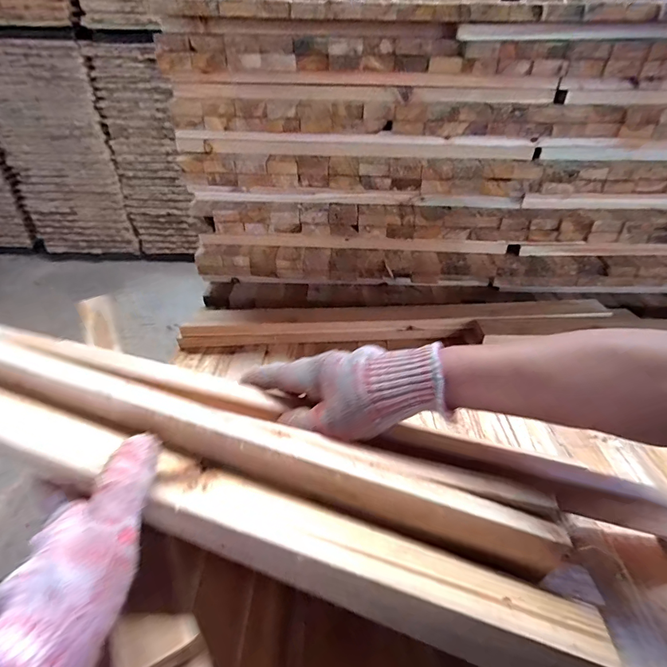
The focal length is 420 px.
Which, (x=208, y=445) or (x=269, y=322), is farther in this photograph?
(x=269, y=322)

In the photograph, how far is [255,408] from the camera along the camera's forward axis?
13.57 inches

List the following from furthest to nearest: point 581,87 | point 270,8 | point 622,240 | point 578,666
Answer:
1. point 622,240
2. point 581,87
3. point 270,8
4. point 578,666

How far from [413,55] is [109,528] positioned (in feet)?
1.889

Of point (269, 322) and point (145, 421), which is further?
point (269, 322)

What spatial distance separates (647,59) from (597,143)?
9.7 centimetres

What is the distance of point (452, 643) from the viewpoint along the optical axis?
0.255 meters

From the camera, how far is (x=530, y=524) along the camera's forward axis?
0.279 m

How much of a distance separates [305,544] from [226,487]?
2.49 inches

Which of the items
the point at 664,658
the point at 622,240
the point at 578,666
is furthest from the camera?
the point at 622,240

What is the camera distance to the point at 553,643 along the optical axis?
24.6 centimetres

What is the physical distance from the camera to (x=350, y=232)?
0.614 meters

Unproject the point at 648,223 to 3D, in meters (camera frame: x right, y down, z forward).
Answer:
(0.448, -0.157, 0.591)

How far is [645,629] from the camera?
0.295 metres

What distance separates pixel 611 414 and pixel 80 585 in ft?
1.086

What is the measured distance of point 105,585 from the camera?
8.35 inches

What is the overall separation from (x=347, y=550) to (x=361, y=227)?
0.462 metres

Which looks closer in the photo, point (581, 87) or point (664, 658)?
point (664, 658)

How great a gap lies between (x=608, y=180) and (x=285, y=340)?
0.486 metres

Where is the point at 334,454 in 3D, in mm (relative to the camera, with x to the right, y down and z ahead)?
(1, 84, 290)

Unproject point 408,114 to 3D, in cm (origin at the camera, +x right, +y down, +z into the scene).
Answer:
(9.6, -28.0, 53.2)

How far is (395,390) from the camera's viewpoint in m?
0.299

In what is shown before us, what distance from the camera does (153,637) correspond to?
24.8 centimetres
